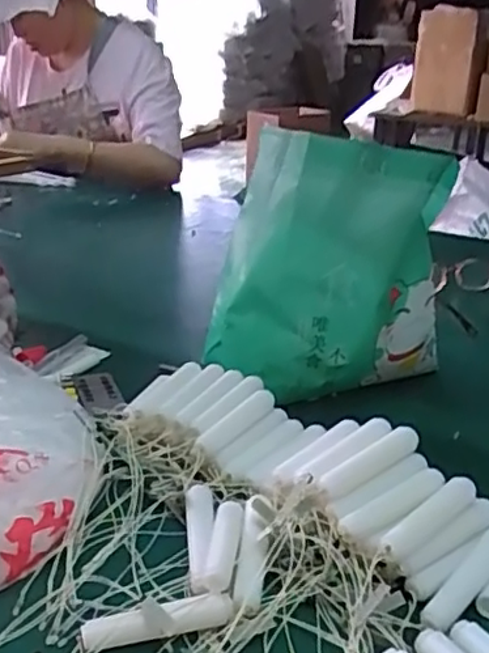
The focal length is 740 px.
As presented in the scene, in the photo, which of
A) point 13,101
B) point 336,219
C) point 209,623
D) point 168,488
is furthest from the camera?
point 13,101

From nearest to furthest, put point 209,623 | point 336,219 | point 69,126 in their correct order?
point 209,623, point 336,219, point 69,126

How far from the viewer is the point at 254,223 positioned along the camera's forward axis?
0.69 metres

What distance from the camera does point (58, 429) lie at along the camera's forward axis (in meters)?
0.58

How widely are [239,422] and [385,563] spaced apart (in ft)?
0.57

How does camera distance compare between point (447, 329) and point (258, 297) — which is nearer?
point (258, 297)

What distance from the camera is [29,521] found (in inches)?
19.40

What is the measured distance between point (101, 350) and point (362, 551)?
16.61 inches

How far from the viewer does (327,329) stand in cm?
66.4

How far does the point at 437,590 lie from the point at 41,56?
4.588 ft

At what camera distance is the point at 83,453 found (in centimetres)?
57.1

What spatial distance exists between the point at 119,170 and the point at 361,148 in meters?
0.98

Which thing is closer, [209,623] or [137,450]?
[209,623]

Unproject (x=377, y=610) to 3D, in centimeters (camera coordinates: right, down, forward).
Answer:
(7.8, 16.7, 43.4)

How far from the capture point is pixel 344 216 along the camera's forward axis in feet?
2.05

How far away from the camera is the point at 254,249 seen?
688mm

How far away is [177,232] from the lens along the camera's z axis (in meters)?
1.40

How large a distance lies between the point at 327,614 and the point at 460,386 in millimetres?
354

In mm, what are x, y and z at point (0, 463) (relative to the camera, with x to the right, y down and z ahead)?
(-174, 98, 515)

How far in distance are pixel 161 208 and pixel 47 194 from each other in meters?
0.29

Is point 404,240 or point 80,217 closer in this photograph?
point 404,240

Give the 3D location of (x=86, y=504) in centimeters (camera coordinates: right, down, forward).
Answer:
(-11.6, 13.1, 53.6)

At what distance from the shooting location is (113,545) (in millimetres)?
510
